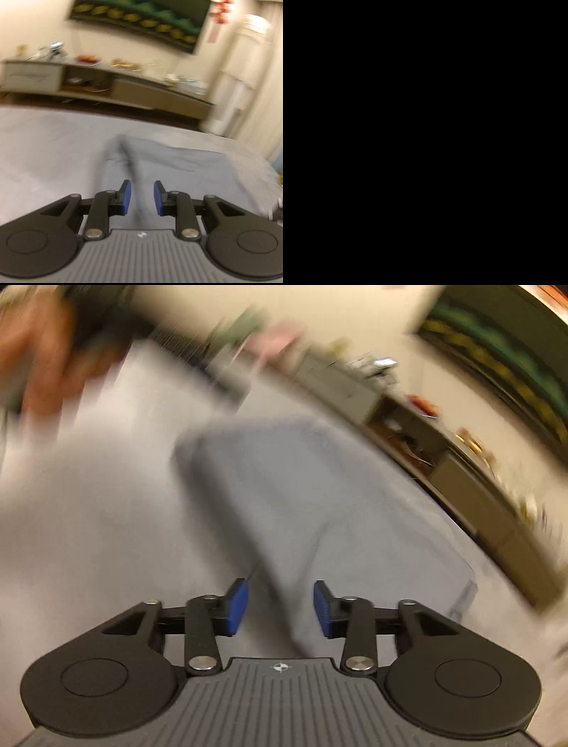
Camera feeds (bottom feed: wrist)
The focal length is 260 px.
As far as I can tell, the spot at pixel (261, 323) is 1.87m from the camera.
The spot at pixel (481, 395) appears at a camera distance of 1.12m.
The z-distance from the camera to the spot at pixel (504, 519) is 1.05m.
From where the picture was taken, the spot at pixel (408, 327) is about 1.22m away.
In camera coordinates, the spot at pixel (323, 397) has a depth of 1.51m.
Of the spot at pixel (427, 393) and the spot at pixel (342, 690), the more distant from the viewpoint is the spot at pixel (427, 393).
The spot at pixel (408, 327) and the spot at pixel (342, 690) sit about 1.93m from each other.
